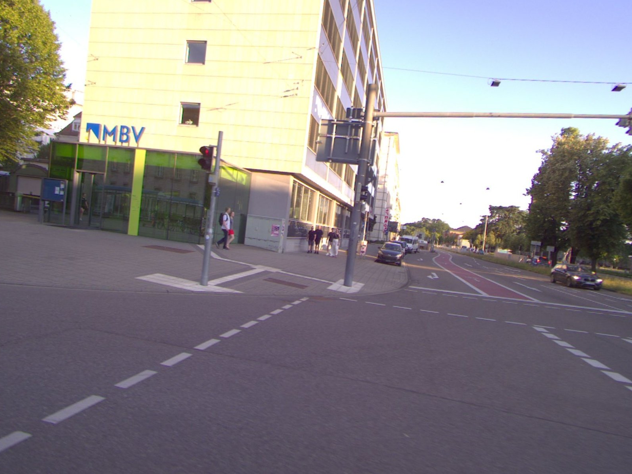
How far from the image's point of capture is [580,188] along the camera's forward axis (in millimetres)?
53081

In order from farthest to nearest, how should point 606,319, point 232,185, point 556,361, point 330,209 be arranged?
point 330,209 > point 232,185 > point 606,319 > point 556,361

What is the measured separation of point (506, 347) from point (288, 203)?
610 inches

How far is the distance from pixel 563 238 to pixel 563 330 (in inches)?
1992

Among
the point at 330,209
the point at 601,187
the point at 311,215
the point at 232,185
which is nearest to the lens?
the point at 232,185

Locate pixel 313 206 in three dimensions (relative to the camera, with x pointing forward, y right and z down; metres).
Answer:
(27.64, -0.21, -2.06)

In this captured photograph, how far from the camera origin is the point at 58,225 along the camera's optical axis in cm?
1939

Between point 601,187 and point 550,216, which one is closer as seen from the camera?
point 601,187

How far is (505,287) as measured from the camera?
20.6 meters

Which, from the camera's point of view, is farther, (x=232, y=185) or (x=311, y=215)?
(x=311, y=215)

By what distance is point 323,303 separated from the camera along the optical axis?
31.5ft

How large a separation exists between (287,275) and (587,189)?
5361 cm

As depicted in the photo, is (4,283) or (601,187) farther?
(601,187)

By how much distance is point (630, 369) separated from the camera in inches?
250

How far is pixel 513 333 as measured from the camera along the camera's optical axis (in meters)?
8.46

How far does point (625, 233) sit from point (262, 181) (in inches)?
1822

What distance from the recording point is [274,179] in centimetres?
2129

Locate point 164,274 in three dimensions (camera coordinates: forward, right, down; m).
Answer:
(9.97, -3.86, 0.93)

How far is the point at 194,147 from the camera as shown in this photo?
22001 mm

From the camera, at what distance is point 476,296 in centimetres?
1526

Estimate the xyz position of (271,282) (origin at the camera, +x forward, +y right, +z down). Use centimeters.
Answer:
(1148, -131, 128)

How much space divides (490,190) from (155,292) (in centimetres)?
4522

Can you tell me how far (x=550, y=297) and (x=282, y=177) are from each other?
14336 millimetres
